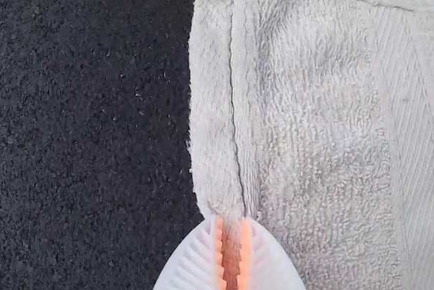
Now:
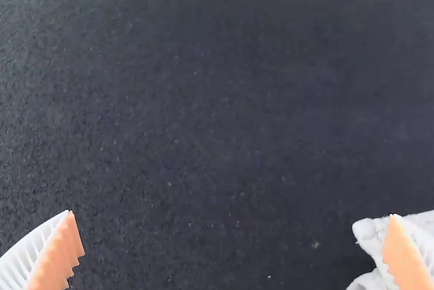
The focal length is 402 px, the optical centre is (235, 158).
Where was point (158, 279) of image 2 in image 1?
out of view
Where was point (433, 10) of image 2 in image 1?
out of view
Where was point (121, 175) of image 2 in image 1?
out of view
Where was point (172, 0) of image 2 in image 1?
out of view
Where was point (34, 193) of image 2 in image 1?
out of view
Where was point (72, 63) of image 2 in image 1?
out of view
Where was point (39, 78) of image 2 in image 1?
out of view
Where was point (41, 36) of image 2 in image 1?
out of view
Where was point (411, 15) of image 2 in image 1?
out of view
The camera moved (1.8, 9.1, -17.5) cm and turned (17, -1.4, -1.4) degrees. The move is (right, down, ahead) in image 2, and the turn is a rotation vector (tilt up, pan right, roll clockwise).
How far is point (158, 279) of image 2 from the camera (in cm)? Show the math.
Same point in image 1: out of view, so can't triangulate
Depth: about 21.8 cm
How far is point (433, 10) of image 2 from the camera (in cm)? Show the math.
Same point in image 1: out of view, so can't triangulate
Depth: about 37.7 cm
